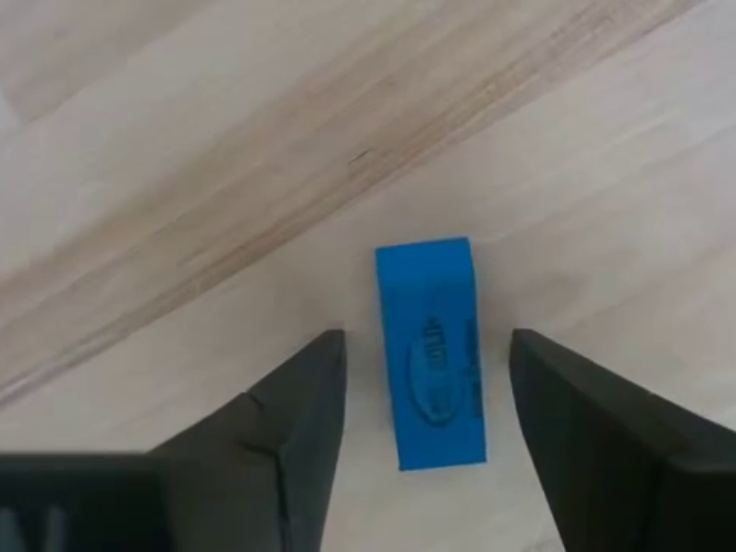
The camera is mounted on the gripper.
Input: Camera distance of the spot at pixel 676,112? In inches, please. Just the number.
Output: 3.8
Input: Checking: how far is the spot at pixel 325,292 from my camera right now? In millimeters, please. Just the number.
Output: 106
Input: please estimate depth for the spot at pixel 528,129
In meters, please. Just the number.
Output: 0.098
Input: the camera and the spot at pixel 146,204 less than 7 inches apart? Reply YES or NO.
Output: YES
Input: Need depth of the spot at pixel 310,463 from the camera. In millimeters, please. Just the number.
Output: 85
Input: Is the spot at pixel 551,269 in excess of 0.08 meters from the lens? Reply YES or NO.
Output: YES
